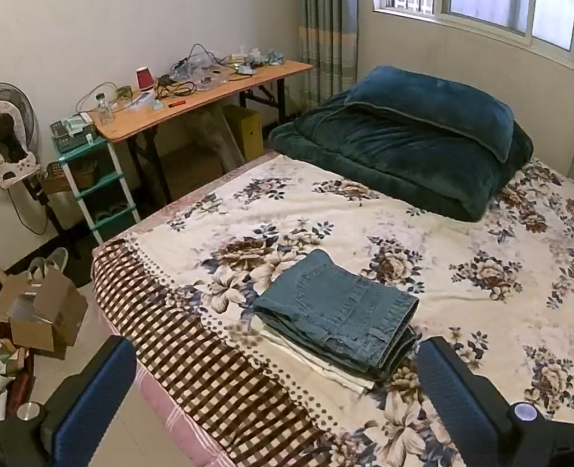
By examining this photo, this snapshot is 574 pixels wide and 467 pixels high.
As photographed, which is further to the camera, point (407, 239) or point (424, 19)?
point (424, 19)

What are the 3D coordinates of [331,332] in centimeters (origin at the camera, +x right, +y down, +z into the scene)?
(8.5, 18.5, 62.4)

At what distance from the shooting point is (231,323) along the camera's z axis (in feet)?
2.600

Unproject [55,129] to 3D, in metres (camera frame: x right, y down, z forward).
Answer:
(-1.074, -0.490, 1.287)

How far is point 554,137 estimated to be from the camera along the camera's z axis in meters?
1.339

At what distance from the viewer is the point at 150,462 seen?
90.0 centimetres

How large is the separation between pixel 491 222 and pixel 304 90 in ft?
5.723

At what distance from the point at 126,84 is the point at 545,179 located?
2089mm

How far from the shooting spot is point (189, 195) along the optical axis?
1266mm

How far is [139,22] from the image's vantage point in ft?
4.667

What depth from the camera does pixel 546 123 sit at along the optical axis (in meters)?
1.339

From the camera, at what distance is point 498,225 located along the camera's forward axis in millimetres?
1014

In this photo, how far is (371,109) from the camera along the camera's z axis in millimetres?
1228

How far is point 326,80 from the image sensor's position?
2.153 m

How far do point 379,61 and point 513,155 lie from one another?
115.7 cm

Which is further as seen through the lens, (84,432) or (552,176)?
(552,176)

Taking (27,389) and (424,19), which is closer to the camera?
(27,389)

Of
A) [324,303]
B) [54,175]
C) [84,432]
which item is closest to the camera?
[84,432]

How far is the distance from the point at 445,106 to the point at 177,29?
142.7cm

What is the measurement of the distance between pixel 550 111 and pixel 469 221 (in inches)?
38.42

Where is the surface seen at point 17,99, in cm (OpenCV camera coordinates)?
(-125.2, -63.6, 115.0)

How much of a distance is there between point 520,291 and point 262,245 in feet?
2.552

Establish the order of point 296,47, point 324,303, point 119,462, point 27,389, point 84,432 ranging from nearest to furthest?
1. point 84,432
2. point 324,303
3. point 119,462
4. point 27,389
5. point 296,47
